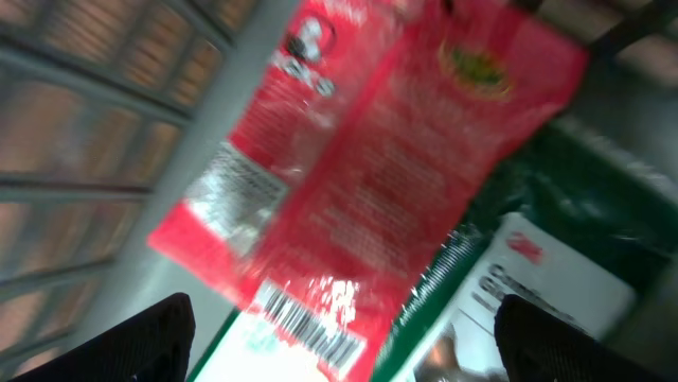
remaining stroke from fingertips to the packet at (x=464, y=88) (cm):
5.8
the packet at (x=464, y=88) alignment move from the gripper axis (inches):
right: 1.8, up: 2.0
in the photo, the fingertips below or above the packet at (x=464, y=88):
below
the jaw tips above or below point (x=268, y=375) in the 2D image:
above
